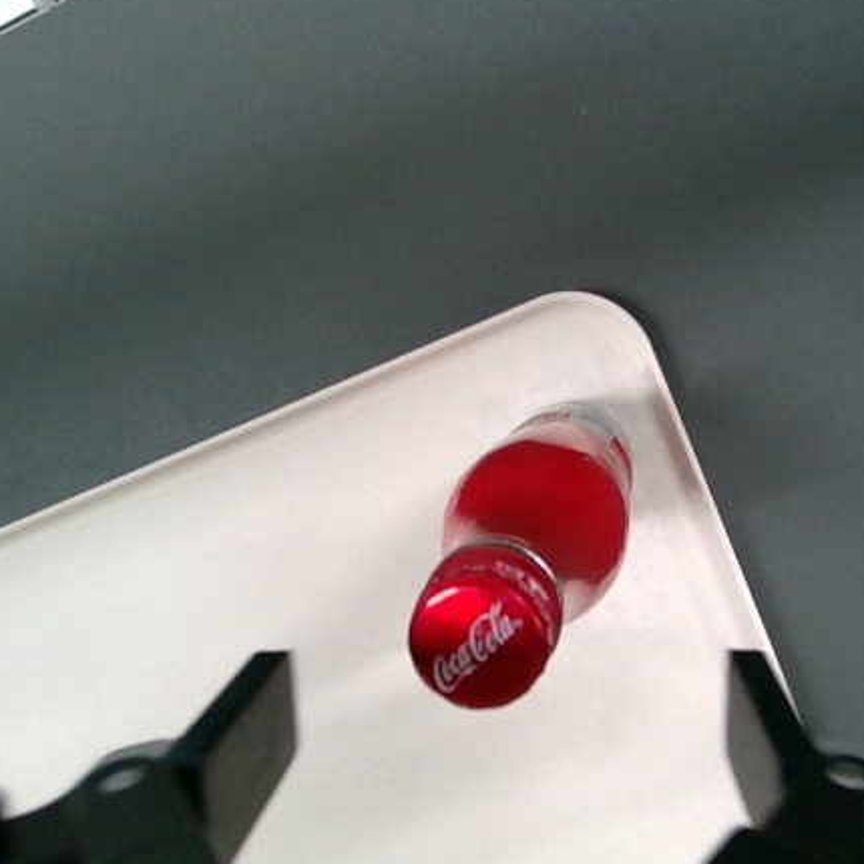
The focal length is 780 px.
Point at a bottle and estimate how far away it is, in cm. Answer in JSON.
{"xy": [511, 575], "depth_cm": 15.3}
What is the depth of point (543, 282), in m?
0.311
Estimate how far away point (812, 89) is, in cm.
29.6
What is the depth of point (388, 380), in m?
0.319
